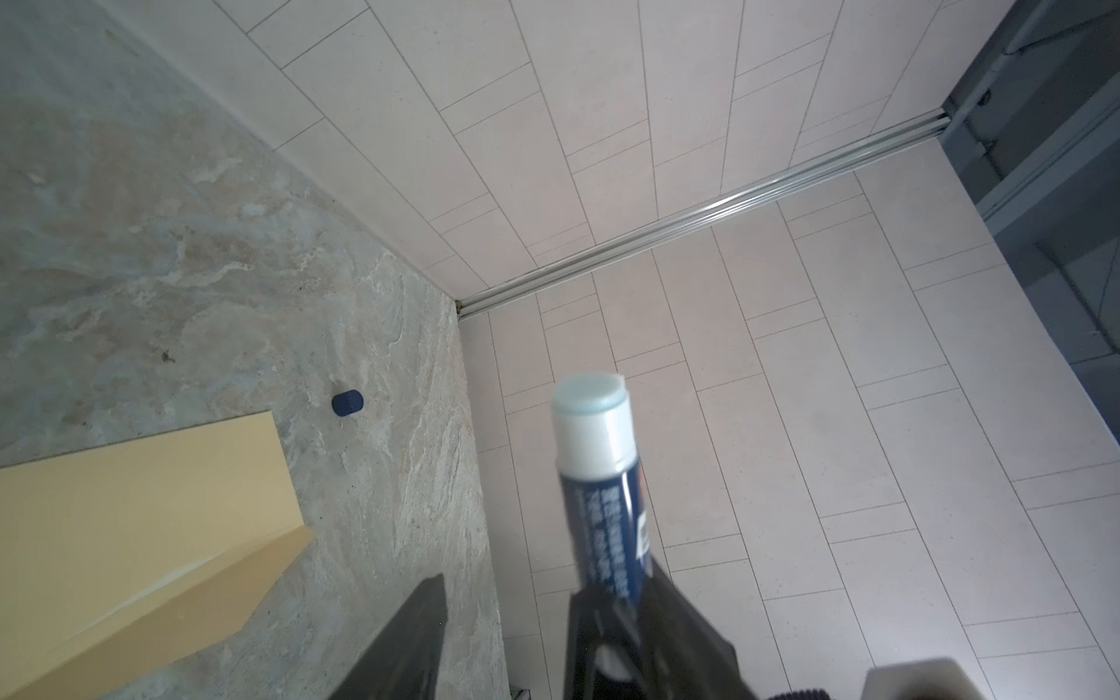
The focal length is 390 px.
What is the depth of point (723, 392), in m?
0.715
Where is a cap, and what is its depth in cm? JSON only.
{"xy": [346, 401], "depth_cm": 45.7}
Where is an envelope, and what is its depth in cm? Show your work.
Position in the image: (139, 516)
Edge pixels: (120, 443), (167, 665)
Size in pixels = √((167 − 120)² + (665 − 443)²) = 227 px
Real size ≈ 14.3 cm
Distance from the camera = focal length × real size ÷ size in pixels = 390 × 14.3 ÷ 227 = 24.6 cm
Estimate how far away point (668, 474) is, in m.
0.716
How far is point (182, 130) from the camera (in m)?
0.382
